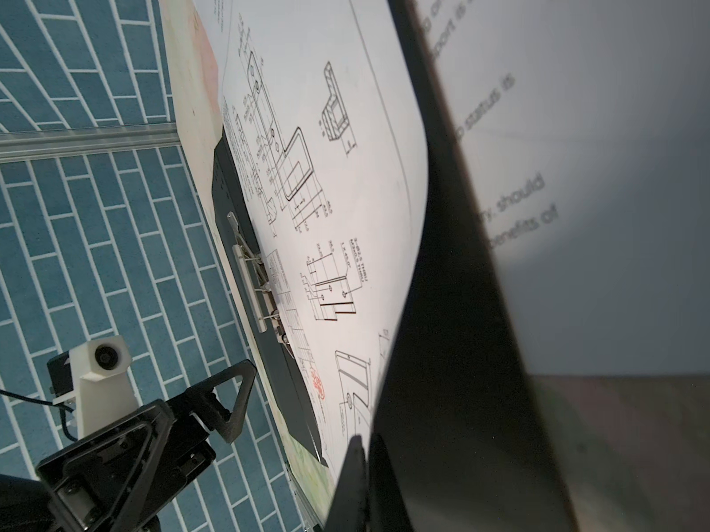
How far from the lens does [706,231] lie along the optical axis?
1.62 inches

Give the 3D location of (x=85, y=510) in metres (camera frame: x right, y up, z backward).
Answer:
(-0.152, -0.129, -0.167)

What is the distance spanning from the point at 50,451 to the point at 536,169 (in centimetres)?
78.1

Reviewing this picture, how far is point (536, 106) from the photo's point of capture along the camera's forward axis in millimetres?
55

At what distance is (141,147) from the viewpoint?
64.3 centimetres

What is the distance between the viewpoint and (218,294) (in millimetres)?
667

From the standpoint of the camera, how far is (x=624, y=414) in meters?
0.06

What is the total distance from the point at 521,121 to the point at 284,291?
0.648ft

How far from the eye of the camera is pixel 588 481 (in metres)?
0.07

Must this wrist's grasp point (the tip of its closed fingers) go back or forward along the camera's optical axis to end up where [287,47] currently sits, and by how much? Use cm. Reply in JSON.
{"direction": "forward", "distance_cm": 2.6}

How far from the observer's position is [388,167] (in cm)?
8.7

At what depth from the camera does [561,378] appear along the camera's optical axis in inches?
2.53

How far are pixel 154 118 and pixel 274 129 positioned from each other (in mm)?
635

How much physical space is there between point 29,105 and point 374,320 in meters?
0.70

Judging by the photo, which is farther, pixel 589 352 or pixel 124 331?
pixel 124 331

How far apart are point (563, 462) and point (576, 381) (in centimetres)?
2.3

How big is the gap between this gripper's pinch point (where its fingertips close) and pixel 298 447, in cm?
39.8

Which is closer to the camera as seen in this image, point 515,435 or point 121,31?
point 515,435

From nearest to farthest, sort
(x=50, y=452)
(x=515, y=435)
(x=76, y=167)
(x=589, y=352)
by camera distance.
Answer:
1. (x=589, y=352)
2. (x=515, y=435)
3. (x=50, y=452)
4. (x=76, y=167)

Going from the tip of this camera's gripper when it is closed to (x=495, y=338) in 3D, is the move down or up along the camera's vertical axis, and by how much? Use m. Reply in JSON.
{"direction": "up", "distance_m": 0.036}

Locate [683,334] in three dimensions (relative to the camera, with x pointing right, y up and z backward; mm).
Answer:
(52, -10, -45)

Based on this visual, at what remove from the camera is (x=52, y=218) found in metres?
0.56

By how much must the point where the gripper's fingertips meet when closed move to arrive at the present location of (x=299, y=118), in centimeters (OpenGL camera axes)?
(-2.4, 11.1, -3.4)

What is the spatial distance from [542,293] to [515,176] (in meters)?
0.02

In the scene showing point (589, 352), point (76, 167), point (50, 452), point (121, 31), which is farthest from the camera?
point (76, 167)

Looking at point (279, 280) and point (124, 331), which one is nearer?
point (279, 280)

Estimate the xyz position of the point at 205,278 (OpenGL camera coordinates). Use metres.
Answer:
(-0.326, -0.027, -0.661)
